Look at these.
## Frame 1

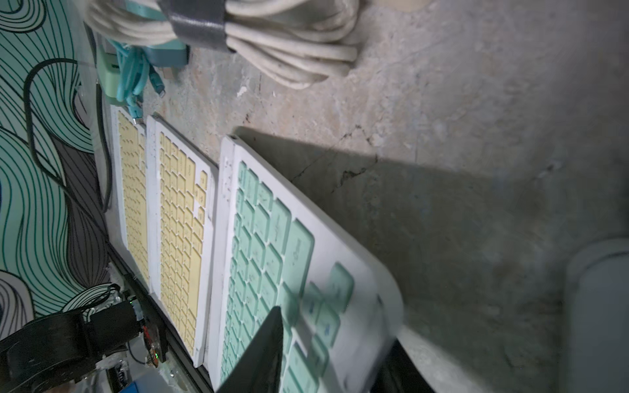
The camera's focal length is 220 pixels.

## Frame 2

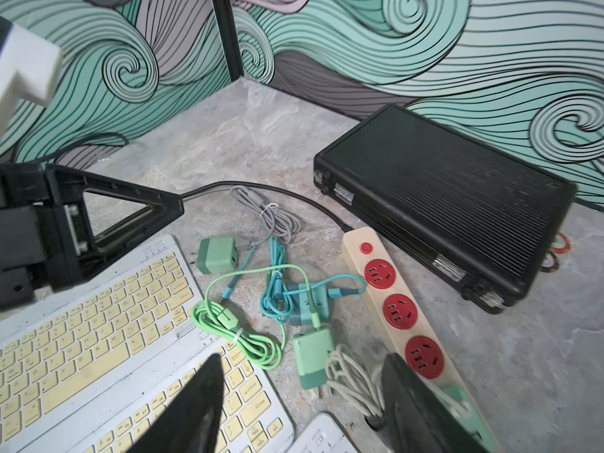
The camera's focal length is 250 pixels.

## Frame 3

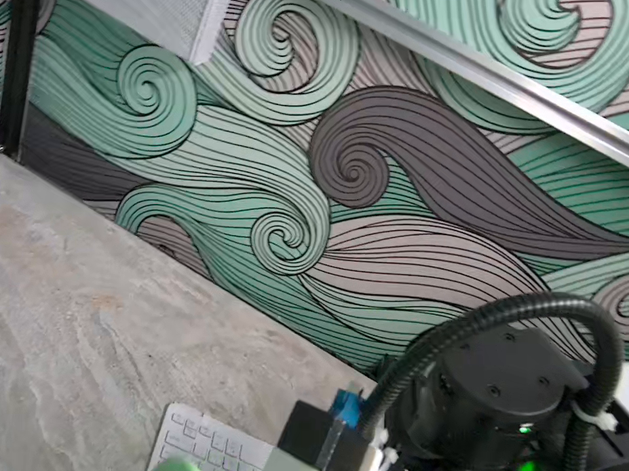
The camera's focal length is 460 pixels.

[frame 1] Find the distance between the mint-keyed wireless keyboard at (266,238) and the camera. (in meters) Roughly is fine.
0.12 meters.
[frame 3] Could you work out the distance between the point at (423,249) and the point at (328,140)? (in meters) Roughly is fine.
0.20 meters.
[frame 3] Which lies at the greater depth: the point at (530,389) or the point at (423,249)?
The point at (423,249).
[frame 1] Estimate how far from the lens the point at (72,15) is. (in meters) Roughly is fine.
0.42 meters.
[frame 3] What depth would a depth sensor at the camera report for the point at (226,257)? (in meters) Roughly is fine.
0.76 meters.
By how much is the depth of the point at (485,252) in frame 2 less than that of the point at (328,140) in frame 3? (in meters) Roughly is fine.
0.39 meters.
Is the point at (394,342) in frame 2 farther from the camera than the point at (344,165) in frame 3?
Nope.
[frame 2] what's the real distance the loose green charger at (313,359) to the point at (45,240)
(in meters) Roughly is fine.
0.22 meters.
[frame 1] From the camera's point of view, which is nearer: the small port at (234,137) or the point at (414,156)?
The point at (414,156).
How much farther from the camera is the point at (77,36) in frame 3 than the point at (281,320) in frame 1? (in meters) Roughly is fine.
0.55 meters.
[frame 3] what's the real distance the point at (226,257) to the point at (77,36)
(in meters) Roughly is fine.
0.41 meters.
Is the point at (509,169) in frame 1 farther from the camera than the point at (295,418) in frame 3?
Nope.
